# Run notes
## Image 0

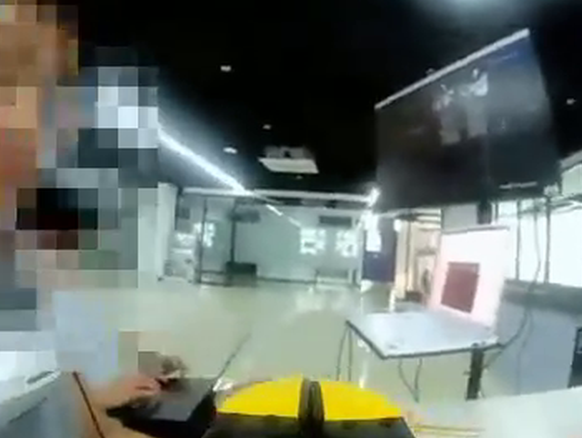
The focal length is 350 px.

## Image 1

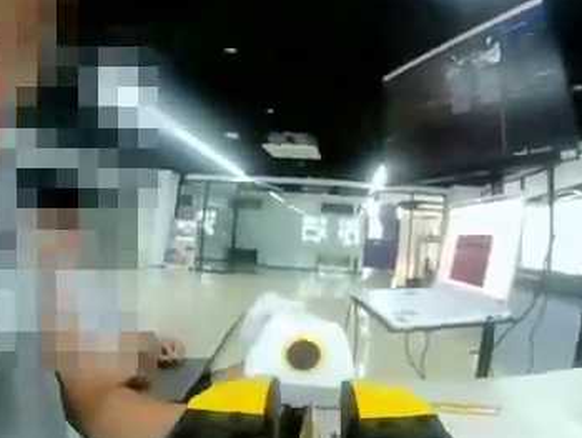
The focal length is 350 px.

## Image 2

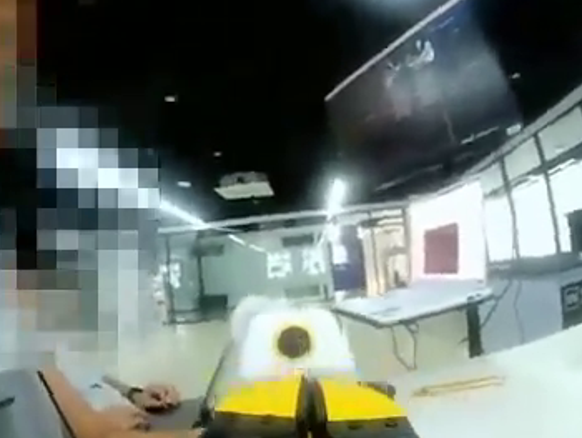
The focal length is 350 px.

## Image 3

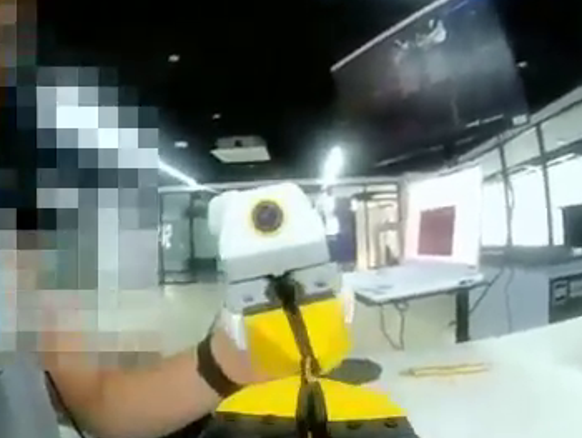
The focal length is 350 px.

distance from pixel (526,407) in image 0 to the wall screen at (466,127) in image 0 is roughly 63.0 cm
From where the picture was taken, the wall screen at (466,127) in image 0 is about 71.9 cm away.
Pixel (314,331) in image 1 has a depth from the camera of 22.4 cm.
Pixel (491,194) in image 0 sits 65.7 cm from the camera.
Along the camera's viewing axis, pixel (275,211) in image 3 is 24.3 cm out.
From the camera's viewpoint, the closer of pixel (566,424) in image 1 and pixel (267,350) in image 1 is pixel (267,350) in image 1.
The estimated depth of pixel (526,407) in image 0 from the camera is 50.5 cm.
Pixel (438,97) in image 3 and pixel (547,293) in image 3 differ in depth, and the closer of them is pixel (438,97) in image 3.
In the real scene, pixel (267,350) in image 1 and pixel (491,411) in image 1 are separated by 43.2 cm, point to point.
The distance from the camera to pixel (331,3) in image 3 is 218.0 cm.
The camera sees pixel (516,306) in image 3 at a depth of 197.4 cm.
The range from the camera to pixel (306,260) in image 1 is 439.2 cm.
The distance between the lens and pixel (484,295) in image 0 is 67.7 cm.
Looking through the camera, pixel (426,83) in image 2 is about 73.0 cm away.
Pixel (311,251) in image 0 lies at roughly 442.1 cm from the camera.
